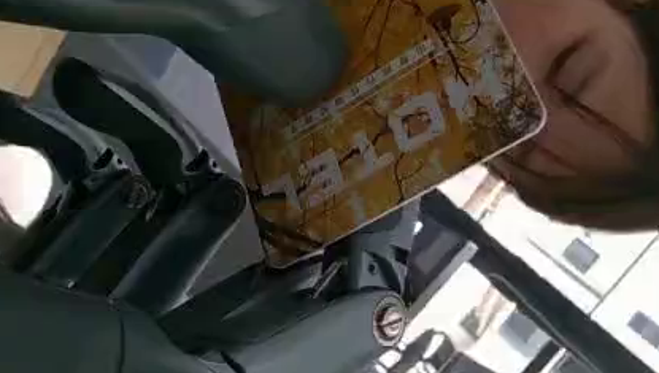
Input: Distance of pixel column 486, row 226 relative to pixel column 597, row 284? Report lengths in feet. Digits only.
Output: 1.9
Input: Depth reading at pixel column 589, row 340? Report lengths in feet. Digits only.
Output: 9.6
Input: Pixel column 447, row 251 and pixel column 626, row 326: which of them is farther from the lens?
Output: pixel column 626, row 326
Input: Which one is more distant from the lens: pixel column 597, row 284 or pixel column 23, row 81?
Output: pixel column 597, row 284
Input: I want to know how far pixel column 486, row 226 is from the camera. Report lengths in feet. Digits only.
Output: 11.2
